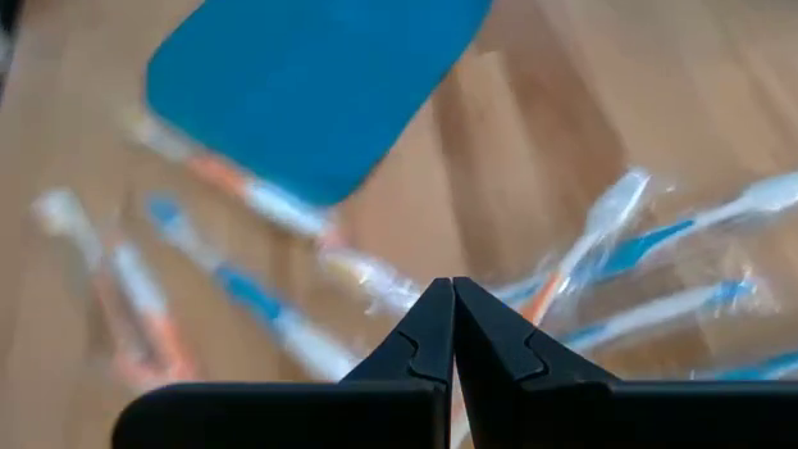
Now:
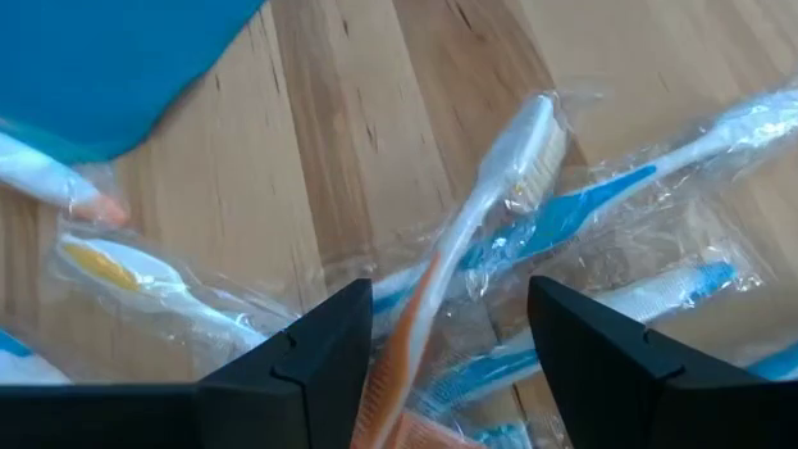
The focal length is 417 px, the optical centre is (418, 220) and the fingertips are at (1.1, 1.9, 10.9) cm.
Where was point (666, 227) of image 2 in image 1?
[710, 263]
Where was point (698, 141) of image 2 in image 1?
[728, 205]
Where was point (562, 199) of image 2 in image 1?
[629, 241]
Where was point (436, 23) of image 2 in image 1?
[546, 115]
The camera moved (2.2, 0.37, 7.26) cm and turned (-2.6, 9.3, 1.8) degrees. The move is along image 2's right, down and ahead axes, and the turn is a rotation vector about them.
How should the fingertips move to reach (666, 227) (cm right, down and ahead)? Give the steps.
In image 1: (710, 263)
Lens distortion: small
With the camera's turn undone = (710, 263) rotated by (2.6, -9.3, -1.8) degrees = (619, 234)
Shift in x = 619 − 666 = -47 px
Pixels from centre = 619 − 418 = 201 px
Depth = (focal length × move right − pixels from centre × move ahead) / shift = (417 × 2.2 − 201 × 7.26) / (-47) = (917.4 − 1459.26) / (-47) = -541.86 / (-47) = 11.5 cm
Right of the camera = (x − centre x) × depth / focal length = (666 − 418) × 11.5 / 417 = 6.8 cm
Down from the camera = (y − centre y) × depth / focal length = (227 − 220) × 11.5 / 417 = 0.2 cm
From the fingertips = (right, down, depth) − fingertips = (6.8, 0.2, 11.5) − (1.1, 1.9, 10.9) = (5.7, -1.7, 0.6) cm
Would the fingertips close on that exact spot? no
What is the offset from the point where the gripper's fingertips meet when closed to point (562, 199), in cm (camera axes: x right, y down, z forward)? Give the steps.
In image 1: (629, 241)
Lens distortion: small
With the camera's turn undone = (629, 241) rotated by (2.6, -9.3, -1.8) degrees = (550, 216)
Shift in y = 216 − 199 = 17 px
Pixels from centre = 216 − 220 = -4 px
Depth = (focal length × move down − pixels from centre × move ahead) / shift = (417 × 0.37 − (-4) × 7.26) / 17 = (154.29 − (-29.04)) / 17 = 183.33 / 17 = 10.8 cm
Right of the camera = (x − centre x) × depth / focal length = (562 − 418) × 10.8 / 417 = 3.7 cm
Down from the camera = (y − centre y) × depth / focal length = (199 − 220) × 10.8 / 417 = -0.5 cm
From the fingertips = (right, down, depth) − fingertips = (3.7, -0.5, 10.8) − (1.1, 1.9, 10.9) = (2.6, -2.4, -0.1) cm
Would the fingertips close on that exact spot? no
